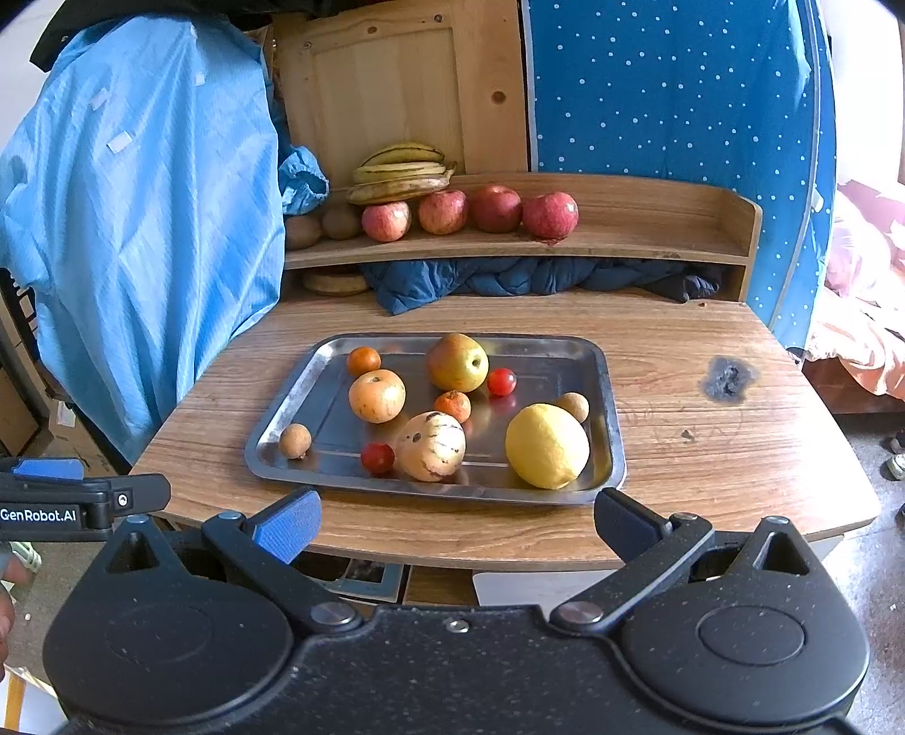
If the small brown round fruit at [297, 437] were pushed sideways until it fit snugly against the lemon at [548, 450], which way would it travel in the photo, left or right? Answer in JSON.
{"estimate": "right"}
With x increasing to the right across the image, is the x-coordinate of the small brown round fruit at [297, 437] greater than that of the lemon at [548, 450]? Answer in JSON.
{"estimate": "no"}
